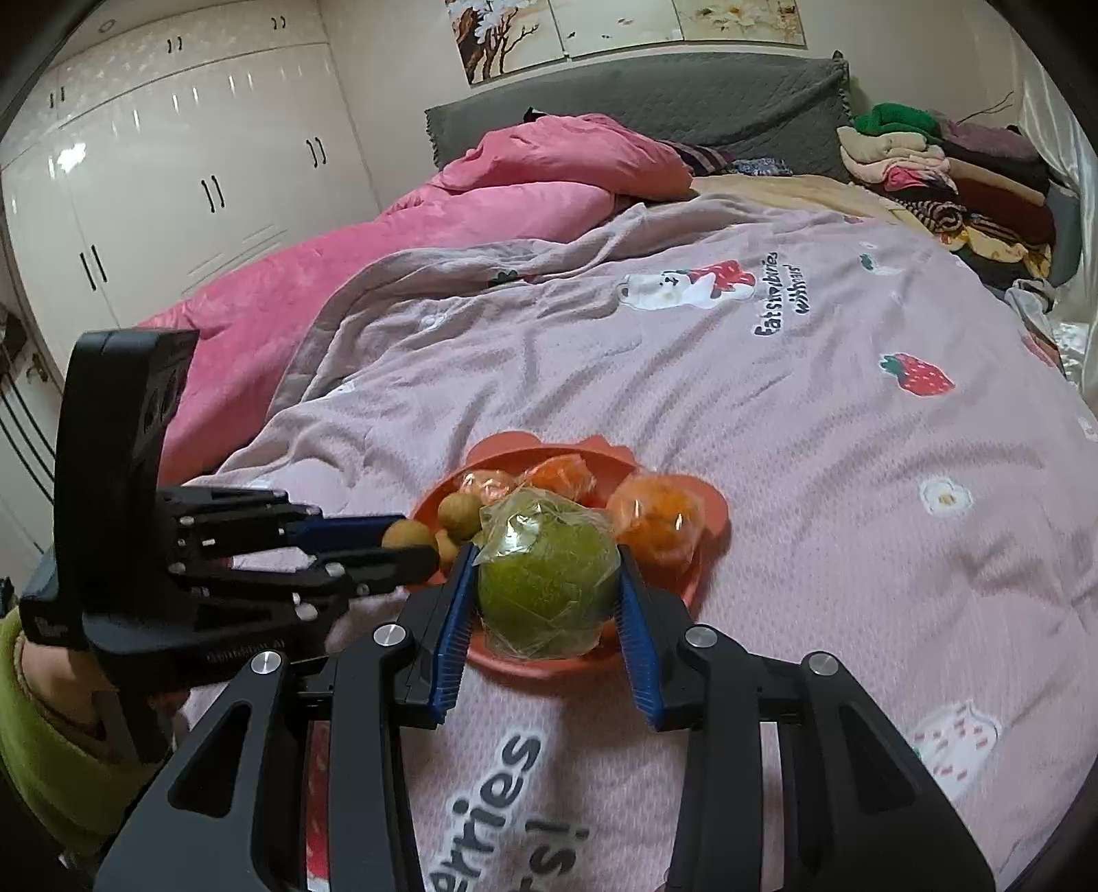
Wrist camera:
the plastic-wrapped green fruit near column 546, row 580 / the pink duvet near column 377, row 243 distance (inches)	21.0
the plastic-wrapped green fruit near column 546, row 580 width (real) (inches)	1.4
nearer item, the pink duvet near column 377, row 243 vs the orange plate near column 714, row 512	orange plate
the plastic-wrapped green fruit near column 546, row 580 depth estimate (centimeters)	9.7
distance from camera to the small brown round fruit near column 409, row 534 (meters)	0.172
